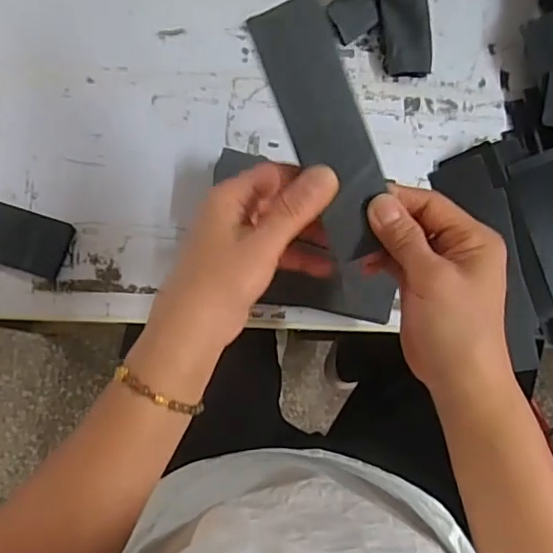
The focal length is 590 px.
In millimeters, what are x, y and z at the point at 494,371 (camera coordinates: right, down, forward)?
(121, 53, 324)

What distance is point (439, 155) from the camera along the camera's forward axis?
1.647 ft

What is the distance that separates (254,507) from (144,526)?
125mm

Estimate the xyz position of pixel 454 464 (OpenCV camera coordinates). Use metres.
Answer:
(0.112, 0.119, 0.362)

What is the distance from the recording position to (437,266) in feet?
1.074

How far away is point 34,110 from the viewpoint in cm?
49.4

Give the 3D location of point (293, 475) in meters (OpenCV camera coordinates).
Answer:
(0.011, 0.134, 0.385)

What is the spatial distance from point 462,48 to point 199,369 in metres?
0.372

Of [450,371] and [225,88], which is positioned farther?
[225,88]

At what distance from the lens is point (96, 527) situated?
0.317m

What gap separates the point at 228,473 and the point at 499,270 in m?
0.245

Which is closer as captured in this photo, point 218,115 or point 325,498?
point 325,498

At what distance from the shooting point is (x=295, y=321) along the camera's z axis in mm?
481

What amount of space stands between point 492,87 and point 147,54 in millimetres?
295

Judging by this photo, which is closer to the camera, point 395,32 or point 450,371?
point 450,371

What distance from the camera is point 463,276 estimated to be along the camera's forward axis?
325 millimetres

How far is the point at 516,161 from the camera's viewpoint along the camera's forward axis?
0.487 metres

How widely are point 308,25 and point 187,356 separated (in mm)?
196

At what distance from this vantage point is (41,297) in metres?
0.470

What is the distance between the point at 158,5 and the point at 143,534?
42.6 cm

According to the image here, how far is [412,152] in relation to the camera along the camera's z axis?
50.3 centimetres
